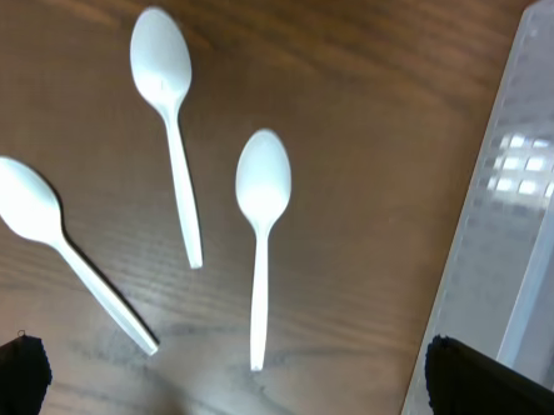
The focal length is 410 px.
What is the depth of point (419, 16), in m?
0.27
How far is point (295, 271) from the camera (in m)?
0.29
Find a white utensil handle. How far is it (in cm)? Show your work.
Position in the image: (116, 308)
Edges: (61, 245), (155, 352)
Size in pixels = sqrt((155 - 61)^2 + (352 - 245)^2) = 142 px
Physical size ≈ 9.9 cm
Depth = focal length * physical size / size in pixels = 410 * 9.9 / 142 = 28.6 cm
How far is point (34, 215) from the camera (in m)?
0.27
